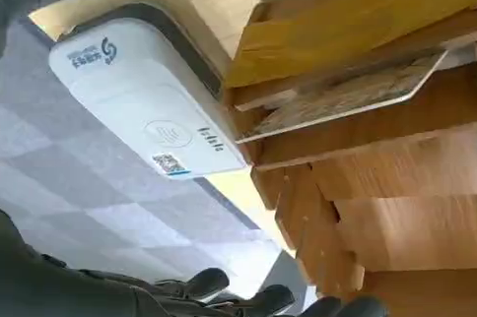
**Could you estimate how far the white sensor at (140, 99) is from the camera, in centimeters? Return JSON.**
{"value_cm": 24.8}

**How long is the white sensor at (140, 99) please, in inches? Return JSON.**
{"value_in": 4.7}

